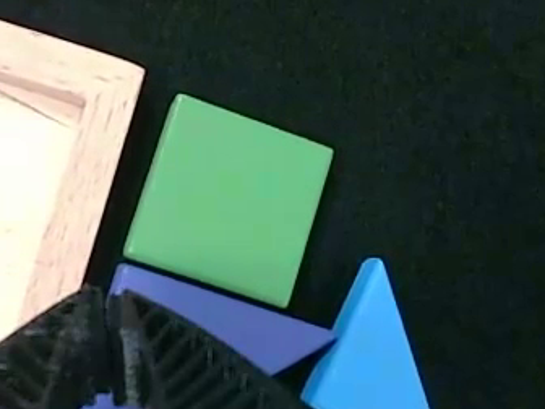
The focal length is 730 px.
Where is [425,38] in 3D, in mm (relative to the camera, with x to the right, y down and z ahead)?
(34, -38, 176)

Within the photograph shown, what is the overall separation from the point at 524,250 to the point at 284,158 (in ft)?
0.206

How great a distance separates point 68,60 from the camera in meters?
0.143

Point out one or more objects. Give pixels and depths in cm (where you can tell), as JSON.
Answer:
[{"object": "dark blue triangle", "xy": [216, 318]}, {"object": "green square", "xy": [227, 200], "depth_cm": 15.1}, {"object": "light blue triangle", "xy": [378, 361], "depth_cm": 15.8}]

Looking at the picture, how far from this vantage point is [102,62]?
0.145 meters

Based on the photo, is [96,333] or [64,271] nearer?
[96,333]

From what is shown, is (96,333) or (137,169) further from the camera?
(137,169)

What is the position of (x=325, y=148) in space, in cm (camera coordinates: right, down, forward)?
(1.1, -1.2, 15.8)

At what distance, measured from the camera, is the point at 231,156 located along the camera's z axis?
152 millimetres

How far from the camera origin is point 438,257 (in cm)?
17.3

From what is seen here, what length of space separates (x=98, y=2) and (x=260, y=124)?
0.043 meters

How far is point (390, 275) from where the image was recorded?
169 mm

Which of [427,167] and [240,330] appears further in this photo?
[427,167]

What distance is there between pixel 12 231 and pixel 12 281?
0.033 ft

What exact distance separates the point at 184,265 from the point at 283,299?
22 mm

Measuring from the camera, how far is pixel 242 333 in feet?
0.491

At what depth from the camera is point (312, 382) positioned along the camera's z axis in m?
0.158

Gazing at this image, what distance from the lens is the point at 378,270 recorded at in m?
0.159
